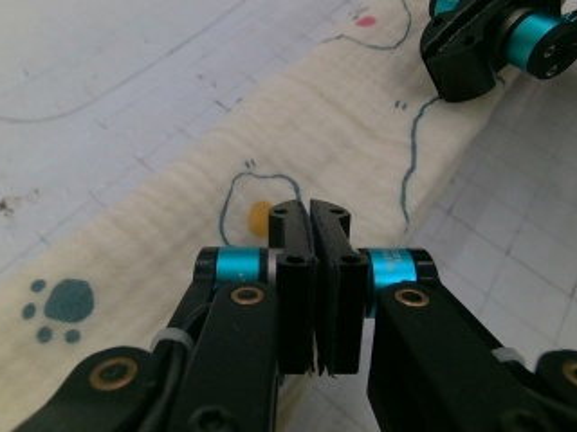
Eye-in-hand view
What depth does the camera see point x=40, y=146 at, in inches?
5.1in.

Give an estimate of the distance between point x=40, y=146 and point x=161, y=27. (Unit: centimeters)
7.7cm.

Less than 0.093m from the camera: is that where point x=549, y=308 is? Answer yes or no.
No.

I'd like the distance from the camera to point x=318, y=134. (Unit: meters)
0.125m.

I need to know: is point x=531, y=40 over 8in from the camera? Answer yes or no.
No.

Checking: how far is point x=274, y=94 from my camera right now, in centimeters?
13.2cm.

